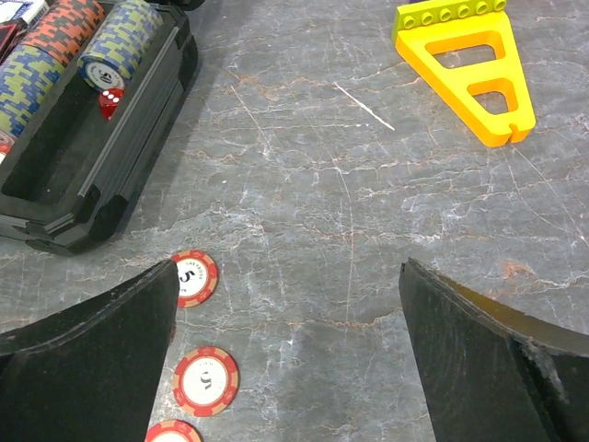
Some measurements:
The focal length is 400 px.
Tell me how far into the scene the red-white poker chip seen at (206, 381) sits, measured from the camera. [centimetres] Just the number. 23.7
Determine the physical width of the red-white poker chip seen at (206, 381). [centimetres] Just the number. 4.0
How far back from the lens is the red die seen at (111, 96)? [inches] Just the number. 11.1
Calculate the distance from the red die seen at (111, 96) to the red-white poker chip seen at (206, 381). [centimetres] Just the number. 20.5
